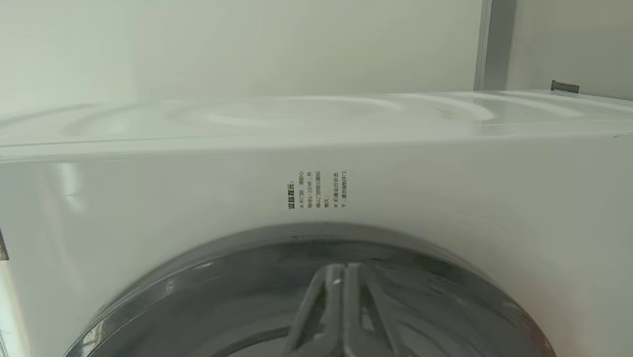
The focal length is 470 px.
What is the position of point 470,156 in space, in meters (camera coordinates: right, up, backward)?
(0.126, 0.019, -0.386)

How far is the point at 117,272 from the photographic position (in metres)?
0.387

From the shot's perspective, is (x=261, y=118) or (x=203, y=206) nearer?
(x=203, y=206)

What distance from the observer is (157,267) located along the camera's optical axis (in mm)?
388

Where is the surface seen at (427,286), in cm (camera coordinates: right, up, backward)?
(9.3, -8.8, -38.0)

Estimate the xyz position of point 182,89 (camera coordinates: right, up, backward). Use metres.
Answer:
(-0.252, 0.166, -0.983)

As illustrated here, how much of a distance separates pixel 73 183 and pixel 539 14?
0.884m

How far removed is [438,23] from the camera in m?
0.991

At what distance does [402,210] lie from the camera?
390 millimetres

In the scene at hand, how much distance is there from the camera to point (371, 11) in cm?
97.4

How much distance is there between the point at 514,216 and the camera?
39.7 centimetres

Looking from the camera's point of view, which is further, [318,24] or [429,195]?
[318,24]

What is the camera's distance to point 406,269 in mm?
375

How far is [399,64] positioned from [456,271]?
70.1 cm

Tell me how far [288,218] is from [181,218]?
83 millimetres

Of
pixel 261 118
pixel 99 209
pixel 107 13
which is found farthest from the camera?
pixel 107 13

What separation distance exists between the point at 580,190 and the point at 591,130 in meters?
0.051

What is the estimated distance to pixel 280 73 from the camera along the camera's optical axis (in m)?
0.989

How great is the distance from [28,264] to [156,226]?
103mm

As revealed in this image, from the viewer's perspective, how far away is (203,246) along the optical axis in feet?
1.259

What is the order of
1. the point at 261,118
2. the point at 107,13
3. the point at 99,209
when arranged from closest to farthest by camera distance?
the point at 99,209
the point at 261,118
the point at 107,13

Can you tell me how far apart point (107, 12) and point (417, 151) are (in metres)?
0.768

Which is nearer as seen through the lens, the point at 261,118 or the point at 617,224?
the point at 617,224
